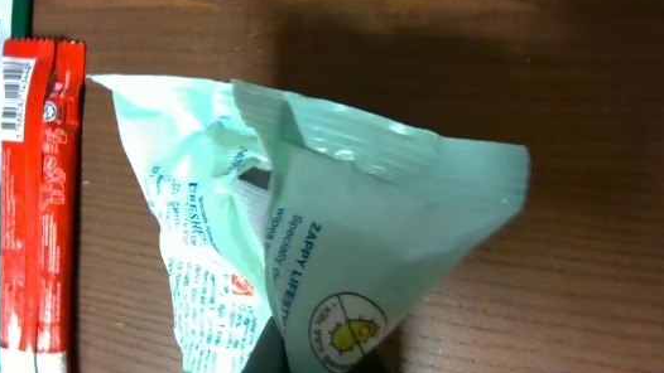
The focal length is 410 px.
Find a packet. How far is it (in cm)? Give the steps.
Pixel: (43, 66)
Edge pixels: (2, 228), (72, 230)
Size in pixels = √((72 - 2)² + (230 - 228)²) = 70 px
Actual size ≈ 2.7 cm
Depth = focal length × actual size / size in pixels = 410 × 2.7 / 70 = 15.8 cm
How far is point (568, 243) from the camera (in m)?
0.12
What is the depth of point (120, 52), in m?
0.15
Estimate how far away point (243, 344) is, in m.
0.12
